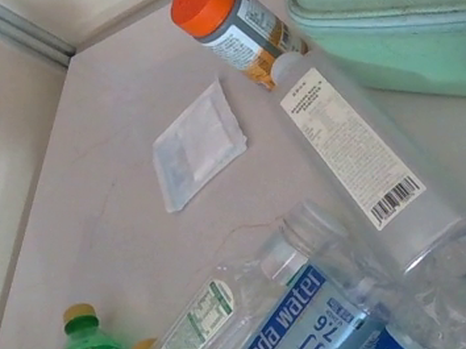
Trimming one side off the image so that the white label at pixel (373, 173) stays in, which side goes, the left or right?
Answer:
Left
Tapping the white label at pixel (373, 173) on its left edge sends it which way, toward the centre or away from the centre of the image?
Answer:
Away from the centre
